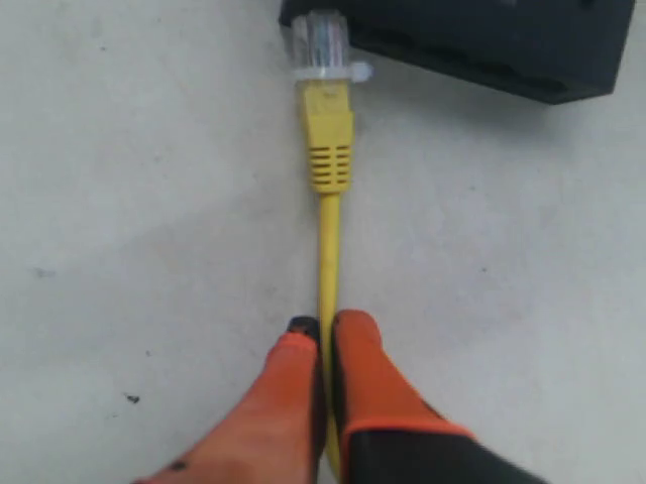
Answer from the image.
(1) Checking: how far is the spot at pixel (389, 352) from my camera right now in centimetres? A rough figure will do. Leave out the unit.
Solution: 14
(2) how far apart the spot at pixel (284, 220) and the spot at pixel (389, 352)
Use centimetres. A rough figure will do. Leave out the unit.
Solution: 5
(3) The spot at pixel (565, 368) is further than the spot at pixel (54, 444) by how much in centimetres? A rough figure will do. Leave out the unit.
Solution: 3
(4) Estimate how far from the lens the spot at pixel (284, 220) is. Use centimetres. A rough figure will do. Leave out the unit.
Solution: 13
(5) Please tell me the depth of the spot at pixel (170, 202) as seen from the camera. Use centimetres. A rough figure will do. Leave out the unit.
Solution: 13
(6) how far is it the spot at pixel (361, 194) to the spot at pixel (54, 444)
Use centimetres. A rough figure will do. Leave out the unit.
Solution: 10
